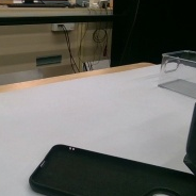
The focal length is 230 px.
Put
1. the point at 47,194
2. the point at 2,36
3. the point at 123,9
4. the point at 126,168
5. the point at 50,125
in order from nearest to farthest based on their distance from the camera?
the point at 47,194 → the point at 126,168 → the point at 50,125 → the point at 2,36 → the point at 123,9

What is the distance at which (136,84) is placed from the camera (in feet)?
1.848

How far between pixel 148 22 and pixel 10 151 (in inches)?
54.28

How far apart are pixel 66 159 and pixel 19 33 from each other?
1.360m

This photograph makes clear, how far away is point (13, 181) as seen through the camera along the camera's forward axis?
230mm

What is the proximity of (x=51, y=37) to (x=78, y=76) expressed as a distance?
107.3 cm

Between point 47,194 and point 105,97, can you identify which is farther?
point 105,97

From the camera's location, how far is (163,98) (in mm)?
496

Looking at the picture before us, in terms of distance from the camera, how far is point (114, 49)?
1688 millimetres

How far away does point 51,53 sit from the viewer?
65.45 inches

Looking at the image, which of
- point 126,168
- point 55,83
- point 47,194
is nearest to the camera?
point 47,194

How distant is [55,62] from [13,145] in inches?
58.02

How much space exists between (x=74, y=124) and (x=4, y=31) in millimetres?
1244

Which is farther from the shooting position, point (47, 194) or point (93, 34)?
point (93, 34)

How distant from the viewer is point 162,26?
141.9 cm

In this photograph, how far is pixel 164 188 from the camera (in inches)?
9.95

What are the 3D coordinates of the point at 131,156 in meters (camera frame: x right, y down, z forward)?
(0.040, 0.072, 0.300)

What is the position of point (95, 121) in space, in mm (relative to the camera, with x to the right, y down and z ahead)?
(-6, 38, 373)

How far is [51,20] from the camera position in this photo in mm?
1238

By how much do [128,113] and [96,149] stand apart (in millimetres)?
131

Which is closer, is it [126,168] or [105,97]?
[126,168]

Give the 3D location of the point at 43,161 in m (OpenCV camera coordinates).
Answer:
(-0.062, 0.072, 0.256)

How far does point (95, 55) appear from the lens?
1.925m
